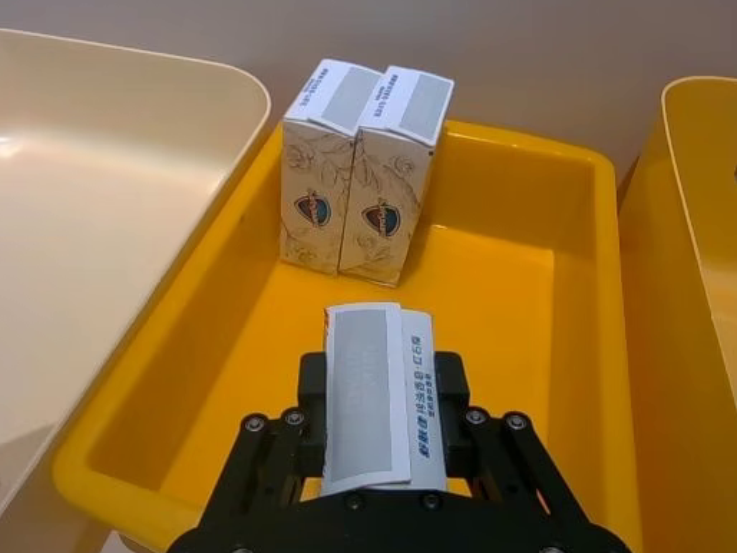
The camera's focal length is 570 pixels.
Please compare the cream carton seen at (372,401) and the yellow bin seen at (505,291) and say which is nearer to the camera. -> The cream carton.
Please compare point (618,209) and point (704,62) and say which is nearer to the camera. -> Point (704,62).
Please compare point (274,466) and point (72,300) and say which is nearer to the camera. -> Point (274,466).
Give me the range from the camera to point (628,207). Roughly is fine. -> Maybe 285mm.
please estimate depth for point (508,195)
Roughly is fine. -> Roughly 327mm from the viewpoint.
How long would a straight line from point (628,207) to the yellow bin seen at (505,291) be? Roughly is fine. -> 79mm or so.
